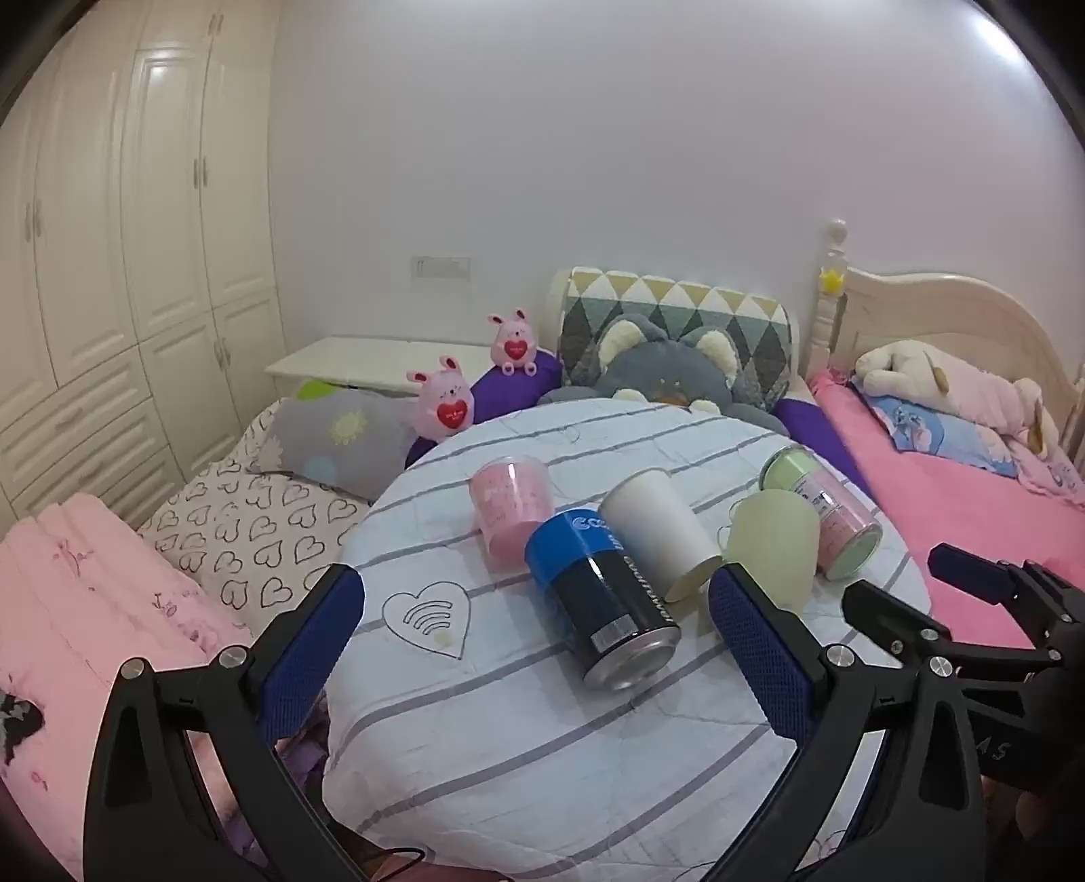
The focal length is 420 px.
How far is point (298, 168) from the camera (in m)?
1.30
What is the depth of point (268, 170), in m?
1.32
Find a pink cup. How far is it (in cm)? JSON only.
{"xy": [510, 491], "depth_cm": 31.1}
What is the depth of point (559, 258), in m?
1.24
